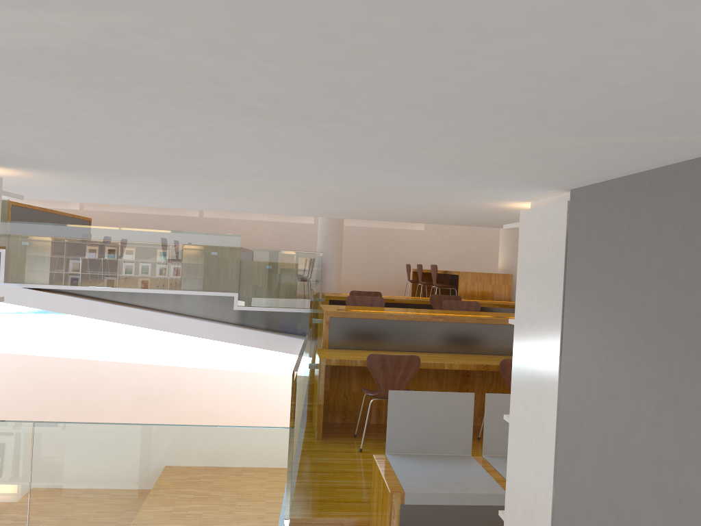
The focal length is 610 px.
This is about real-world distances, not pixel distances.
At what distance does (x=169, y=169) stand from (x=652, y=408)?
1335 mm

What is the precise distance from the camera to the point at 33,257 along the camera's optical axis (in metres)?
7.52

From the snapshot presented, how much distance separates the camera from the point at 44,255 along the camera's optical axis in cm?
754

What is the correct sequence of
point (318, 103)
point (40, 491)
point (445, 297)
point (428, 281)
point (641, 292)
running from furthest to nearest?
point (428, 281), point (445, 297), point (40, 491), point (641, 292), point (318, 103)

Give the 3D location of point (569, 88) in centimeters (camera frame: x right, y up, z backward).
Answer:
(28, 22, -77)

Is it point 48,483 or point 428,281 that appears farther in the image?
point 428,281

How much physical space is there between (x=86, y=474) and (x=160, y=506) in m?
0.38

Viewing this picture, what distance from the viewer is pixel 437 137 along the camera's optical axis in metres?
1.10

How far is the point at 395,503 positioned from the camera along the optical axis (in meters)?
2.63

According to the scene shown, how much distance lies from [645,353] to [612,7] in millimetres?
948

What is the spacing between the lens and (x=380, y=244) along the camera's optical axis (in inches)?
471

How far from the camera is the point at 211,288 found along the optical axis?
7920 mm

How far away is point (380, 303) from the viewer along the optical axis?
5.98m

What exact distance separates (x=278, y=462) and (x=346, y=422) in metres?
2.08

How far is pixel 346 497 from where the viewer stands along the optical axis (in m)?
3.42

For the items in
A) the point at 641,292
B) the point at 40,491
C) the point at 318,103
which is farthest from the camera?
the point at 40,491

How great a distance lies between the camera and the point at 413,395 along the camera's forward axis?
316 centimetres

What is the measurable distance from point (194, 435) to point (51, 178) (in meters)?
1.45

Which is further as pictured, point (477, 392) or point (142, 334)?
point (142, 334)

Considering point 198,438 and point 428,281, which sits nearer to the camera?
point 198,438

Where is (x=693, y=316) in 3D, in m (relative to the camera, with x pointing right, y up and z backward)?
(0.65, -0.10, -1.14)

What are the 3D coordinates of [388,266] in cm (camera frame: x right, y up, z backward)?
(75, -6, -1199)

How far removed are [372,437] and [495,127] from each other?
3.97 m
